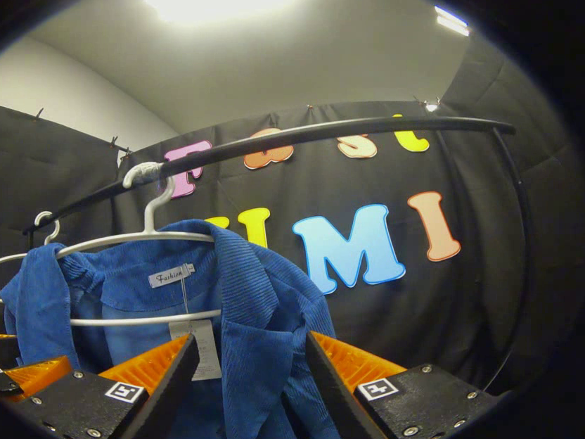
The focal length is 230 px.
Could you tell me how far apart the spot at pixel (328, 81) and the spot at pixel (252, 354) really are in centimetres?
263.2 centimeters
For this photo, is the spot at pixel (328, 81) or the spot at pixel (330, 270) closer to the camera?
the spot at pixel (330, 270)
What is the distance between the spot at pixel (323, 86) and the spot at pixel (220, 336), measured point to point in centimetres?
264.4 centimeters
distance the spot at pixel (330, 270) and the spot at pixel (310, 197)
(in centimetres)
31.6 centimeters
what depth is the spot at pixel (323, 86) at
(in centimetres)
208.2 centimeters
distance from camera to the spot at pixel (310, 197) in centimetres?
85.2 centimeters
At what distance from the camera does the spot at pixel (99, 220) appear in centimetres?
80.6 centimeters
